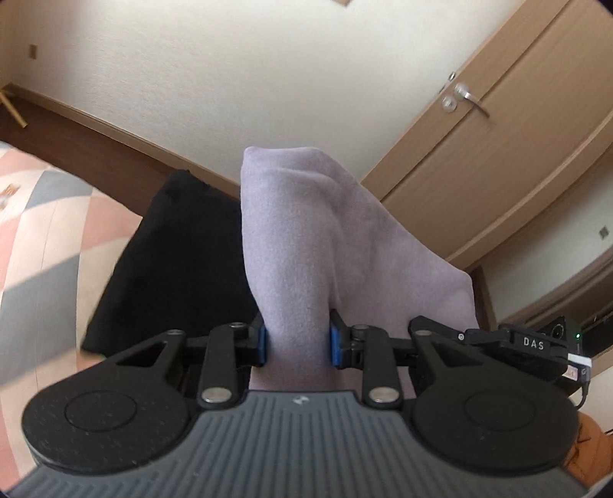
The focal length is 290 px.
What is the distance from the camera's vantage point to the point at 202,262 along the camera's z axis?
0.276 metres

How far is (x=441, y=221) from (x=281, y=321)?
1189mm

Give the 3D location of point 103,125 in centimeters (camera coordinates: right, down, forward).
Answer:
(-90.8, -53.4, 99.4)

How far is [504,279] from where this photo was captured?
205.4cm

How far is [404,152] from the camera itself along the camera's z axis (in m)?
0.930

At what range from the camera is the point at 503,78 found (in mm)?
637

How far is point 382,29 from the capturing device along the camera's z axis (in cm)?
67.6

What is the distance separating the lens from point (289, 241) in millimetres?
129

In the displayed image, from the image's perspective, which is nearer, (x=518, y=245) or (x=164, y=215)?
(x=164, y=215)

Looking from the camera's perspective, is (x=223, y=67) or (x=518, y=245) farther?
(x=518, y=245)

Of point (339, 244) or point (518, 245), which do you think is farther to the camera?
point (518, 245)

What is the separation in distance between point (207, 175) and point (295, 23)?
28.97 inches

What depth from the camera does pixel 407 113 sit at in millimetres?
874

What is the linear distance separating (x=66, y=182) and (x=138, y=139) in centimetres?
79.9

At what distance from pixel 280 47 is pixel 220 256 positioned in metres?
0.797

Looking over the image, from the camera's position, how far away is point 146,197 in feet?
3.456

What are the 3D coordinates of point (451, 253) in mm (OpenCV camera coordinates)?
(735, 58, 1254)
